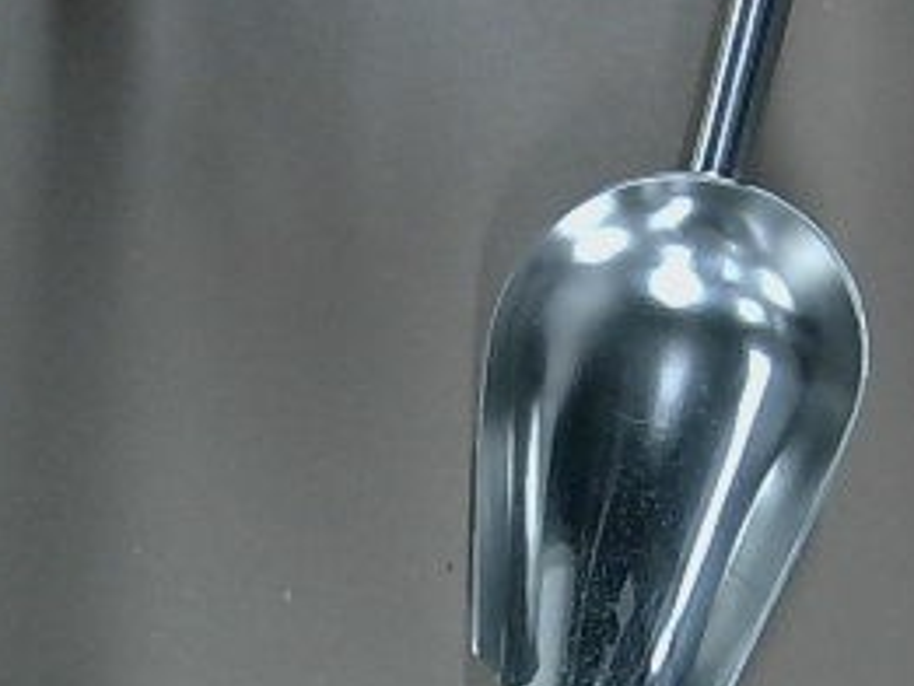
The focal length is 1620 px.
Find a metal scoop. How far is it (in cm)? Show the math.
Pixel: (677, 341)
Edge pixels: (567, 214), (864, 329)
Apparent size = √((864 - 567)² + (329 - 214)²) = 318 px
Real size ≈ 8.2 cm
Depth = focal length · real size / apparent size = 1620 · 8.2 / 318 = 41.8 cm
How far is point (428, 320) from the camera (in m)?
0.46
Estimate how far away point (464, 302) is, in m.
0.46
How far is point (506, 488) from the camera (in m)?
0.44
